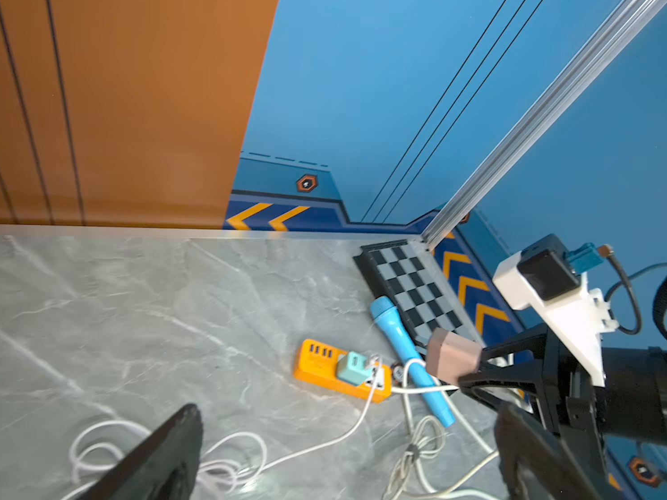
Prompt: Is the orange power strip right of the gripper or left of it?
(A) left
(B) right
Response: A

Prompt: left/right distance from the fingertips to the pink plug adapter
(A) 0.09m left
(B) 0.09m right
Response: B

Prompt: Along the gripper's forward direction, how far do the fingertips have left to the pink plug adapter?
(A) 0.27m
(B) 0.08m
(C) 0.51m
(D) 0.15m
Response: D

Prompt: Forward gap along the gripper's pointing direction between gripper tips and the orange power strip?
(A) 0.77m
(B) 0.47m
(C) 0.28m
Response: C

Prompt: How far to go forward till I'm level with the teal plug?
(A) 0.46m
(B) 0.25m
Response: B

